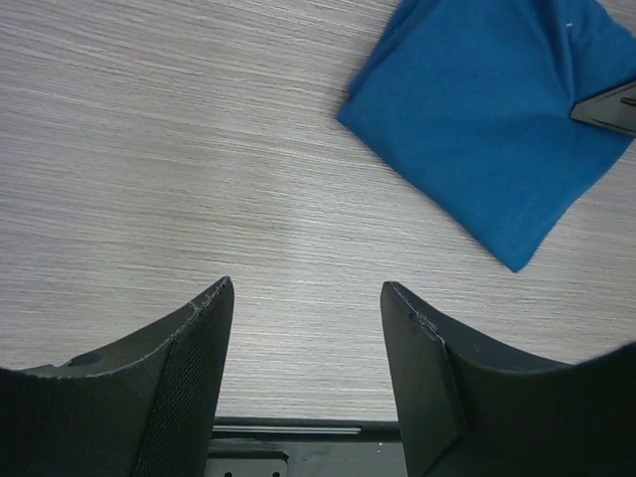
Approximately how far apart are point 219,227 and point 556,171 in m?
0.29

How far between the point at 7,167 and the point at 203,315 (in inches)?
10.11

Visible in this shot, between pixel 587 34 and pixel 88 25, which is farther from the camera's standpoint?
pixel 587 34

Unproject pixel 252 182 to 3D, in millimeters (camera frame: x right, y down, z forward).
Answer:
(-51, -45, 304)

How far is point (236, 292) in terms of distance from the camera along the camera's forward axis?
312 millimetres

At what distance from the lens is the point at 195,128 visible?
29.1 cm

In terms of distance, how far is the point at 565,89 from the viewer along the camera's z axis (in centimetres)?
33.3

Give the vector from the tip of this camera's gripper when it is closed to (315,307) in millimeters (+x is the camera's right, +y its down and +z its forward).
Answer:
(0, 38, 177)

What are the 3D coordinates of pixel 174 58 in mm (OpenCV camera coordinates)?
(-105, -133, 282)

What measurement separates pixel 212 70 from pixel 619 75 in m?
0.34

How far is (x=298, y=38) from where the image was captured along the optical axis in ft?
0.98

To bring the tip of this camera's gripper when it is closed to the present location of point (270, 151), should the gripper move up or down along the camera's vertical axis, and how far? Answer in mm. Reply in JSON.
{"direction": "up", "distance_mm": 88}

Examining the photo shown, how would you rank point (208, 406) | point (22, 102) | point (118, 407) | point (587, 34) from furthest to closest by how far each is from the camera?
1. point (587, 34)
2. point (22, 102)
3. point (208, 406)
4. point (118, 407)

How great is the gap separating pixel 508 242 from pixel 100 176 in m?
0.33

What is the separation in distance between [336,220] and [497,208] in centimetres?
14.1

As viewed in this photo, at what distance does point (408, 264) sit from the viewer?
1.113 feet

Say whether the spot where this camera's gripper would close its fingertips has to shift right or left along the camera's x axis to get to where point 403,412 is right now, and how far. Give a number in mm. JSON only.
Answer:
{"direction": "right", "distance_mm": 28}

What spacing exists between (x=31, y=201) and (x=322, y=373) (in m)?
0.26

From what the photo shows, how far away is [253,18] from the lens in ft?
0.95

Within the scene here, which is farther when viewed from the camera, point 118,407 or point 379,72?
point 379,72

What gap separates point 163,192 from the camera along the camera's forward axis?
291 millimetres

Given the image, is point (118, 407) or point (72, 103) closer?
point (118, 407)

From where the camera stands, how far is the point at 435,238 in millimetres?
341

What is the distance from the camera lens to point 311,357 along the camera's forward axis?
1.087ft

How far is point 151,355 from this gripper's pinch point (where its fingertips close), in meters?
0.08

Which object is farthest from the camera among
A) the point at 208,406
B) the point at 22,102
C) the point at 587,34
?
the point at 587,34

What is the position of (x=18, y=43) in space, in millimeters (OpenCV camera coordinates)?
(-203, -134, 262)
